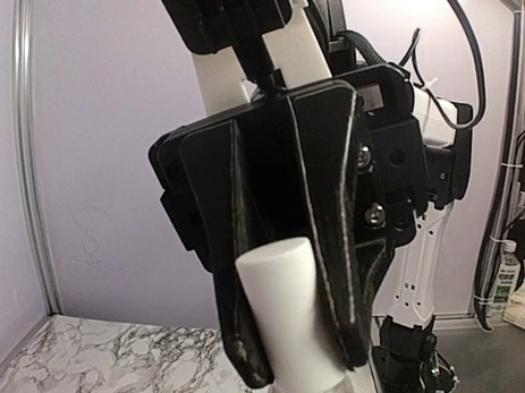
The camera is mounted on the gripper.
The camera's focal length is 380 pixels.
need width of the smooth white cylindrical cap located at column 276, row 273 About 1.3 cm.
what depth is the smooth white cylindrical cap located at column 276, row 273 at Looks like 7.1 cm.
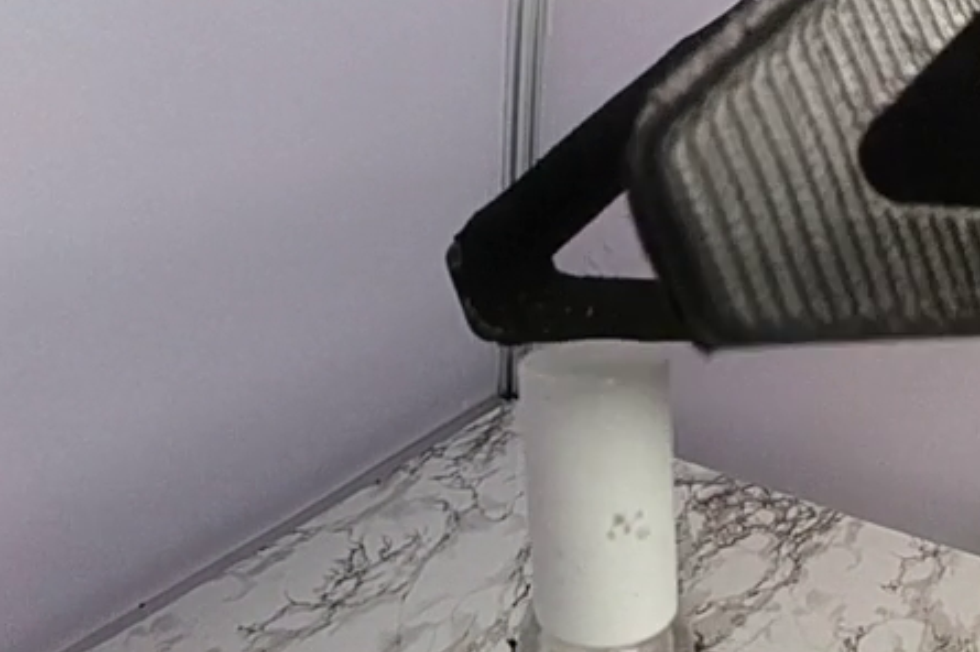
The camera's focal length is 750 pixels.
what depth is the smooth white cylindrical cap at Looks like 6.9 cm.
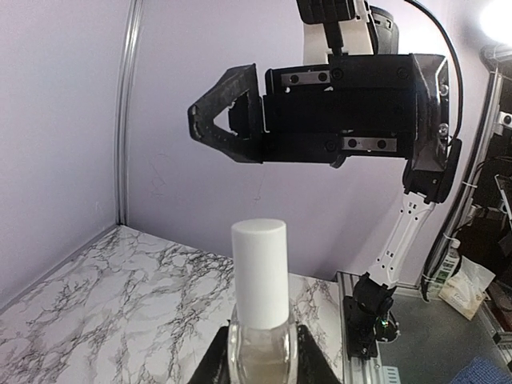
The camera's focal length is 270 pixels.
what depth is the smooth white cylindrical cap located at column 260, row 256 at Looks like 7.0 cm.
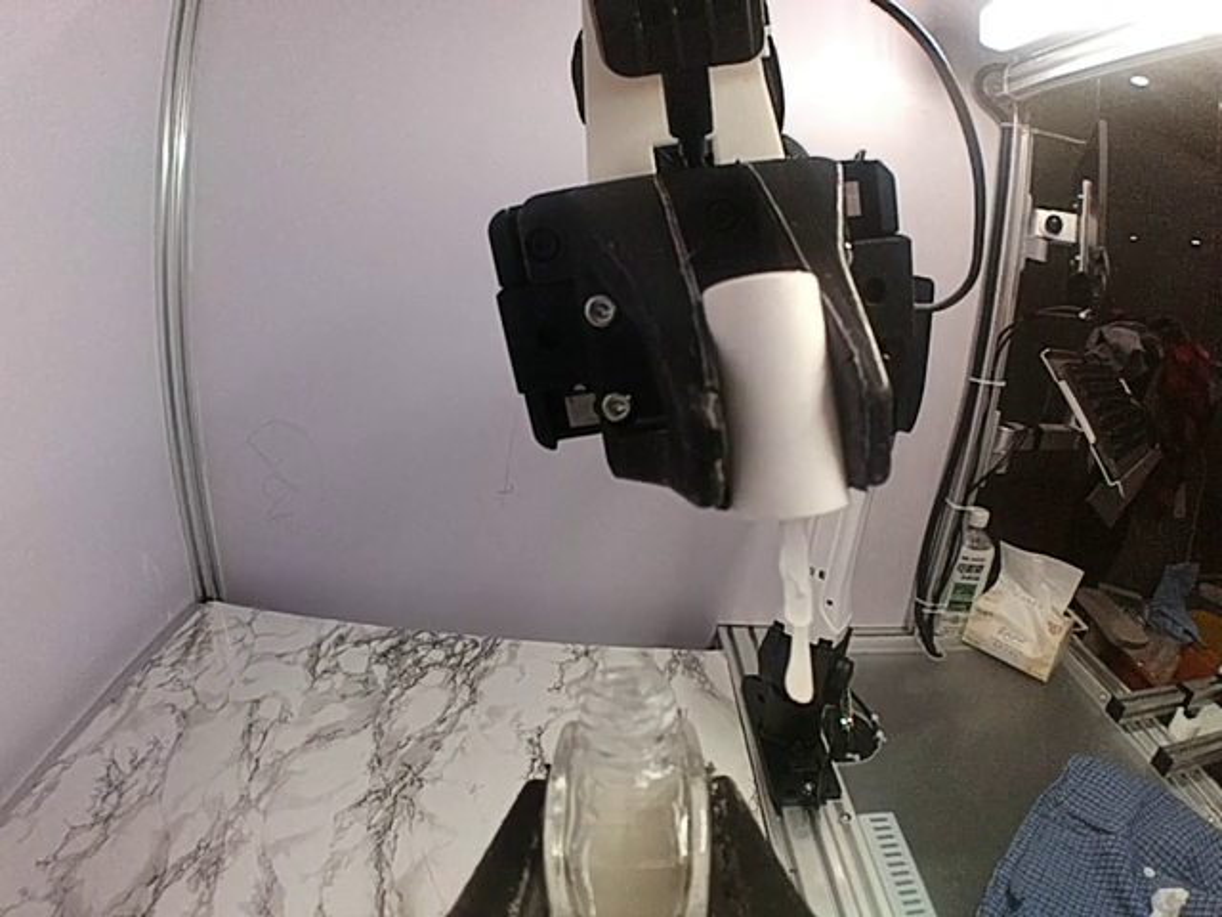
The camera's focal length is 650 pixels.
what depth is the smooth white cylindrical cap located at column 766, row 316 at Looks like 7.6 cm.
